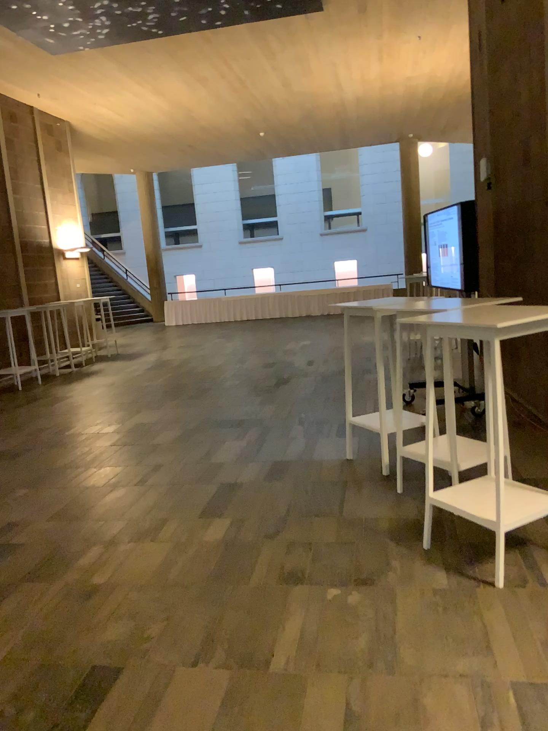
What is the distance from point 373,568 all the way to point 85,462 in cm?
285

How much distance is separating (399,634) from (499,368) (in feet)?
4.30

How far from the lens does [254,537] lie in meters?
3.38

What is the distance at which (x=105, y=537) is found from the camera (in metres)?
3.54

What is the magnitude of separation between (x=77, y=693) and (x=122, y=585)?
0.76 metres

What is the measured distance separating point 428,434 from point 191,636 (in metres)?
1.74

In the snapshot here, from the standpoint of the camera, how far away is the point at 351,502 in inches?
148

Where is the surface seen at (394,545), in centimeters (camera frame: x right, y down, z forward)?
(63, 98, 315)

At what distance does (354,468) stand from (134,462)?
5.82 ft

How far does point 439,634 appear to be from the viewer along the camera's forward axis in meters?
2.37

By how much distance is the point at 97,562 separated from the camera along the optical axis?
3227 mm

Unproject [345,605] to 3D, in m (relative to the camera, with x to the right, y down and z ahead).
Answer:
(0.31, 1.07, 2.63)

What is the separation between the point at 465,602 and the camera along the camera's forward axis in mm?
2568

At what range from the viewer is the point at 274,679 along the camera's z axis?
7.21ft

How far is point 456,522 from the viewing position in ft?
11.1

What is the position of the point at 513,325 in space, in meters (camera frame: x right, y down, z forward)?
(1.03, -0.14, 2.59)

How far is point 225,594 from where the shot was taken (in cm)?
281

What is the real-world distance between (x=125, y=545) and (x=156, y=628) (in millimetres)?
904
